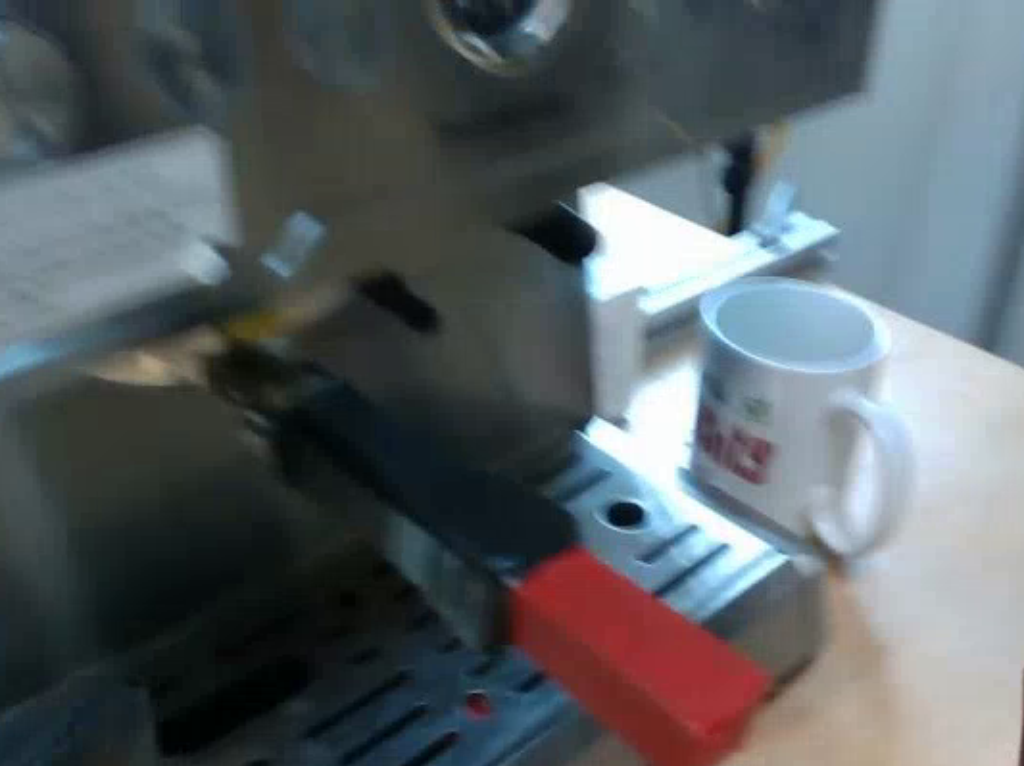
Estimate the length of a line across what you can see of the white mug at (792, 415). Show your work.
Physical size ≈ 9.1 cm
Edge pixels: (699, 410), (904, 423)
Size in pixels = √((904 − 699)² + (423 − 410)²) = 205 px
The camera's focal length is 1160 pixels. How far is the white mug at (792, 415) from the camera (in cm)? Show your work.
Depth = focal length × physical size ÷ size in pixels = 1160 × 9.1 ÷ 205 = 51.5 cm
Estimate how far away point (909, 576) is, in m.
0.53
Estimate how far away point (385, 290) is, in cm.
31.6
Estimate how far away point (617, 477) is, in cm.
47.8
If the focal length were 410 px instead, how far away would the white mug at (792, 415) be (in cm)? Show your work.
Depth = focal length × physical size ÷ size in pixels = 410 × 9.1 ÷ 205 = 18.2 cm
